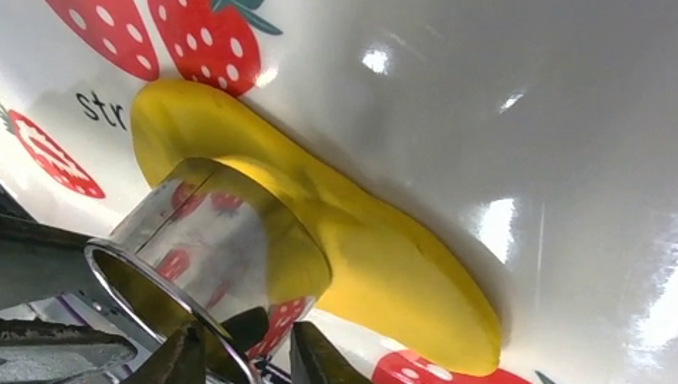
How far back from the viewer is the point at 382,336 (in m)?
0.183

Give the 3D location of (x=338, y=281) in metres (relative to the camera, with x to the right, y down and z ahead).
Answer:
(-0.001, 0.025, 0.168)

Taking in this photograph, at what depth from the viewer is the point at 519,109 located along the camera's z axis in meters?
0.099

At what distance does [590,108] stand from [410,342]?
0.089 meters

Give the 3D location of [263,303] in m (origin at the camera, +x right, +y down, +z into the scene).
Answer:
(-0.019, 0.027, 0.146)

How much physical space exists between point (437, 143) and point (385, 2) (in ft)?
0.090

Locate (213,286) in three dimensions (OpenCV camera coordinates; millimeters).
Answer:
(-29, 22, 139)

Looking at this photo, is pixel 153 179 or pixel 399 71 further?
pixel 153 179

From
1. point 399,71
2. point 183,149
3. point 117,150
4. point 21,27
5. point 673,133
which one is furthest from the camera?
point 117,150

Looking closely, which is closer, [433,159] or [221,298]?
[433,159]

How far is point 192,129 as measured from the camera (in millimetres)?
155

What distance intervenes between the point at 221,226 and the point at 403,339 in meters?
0.059

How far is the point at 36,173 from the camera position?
0.301 metres

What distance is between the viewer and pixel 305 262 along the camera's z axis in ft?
0.511

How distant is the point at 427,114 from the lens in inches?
4.36

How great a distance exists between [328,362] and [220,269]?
44 mm

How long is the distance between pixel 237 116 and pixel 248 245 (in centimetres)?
3.1

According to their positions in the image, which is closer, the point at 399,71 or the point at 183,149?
the point at 399,71

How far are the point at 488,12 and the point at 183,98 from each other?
82mm

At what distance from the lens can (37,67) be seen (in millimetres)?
203

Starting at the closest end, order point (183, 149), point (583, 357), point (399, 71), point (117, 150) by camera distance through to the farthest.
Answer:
point (399, 71), point (583, 357), point (183, 149), point (117, 150)

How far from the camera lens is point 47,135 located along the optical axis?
249 mm

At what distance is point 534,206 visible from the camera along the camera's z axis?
0.363ft
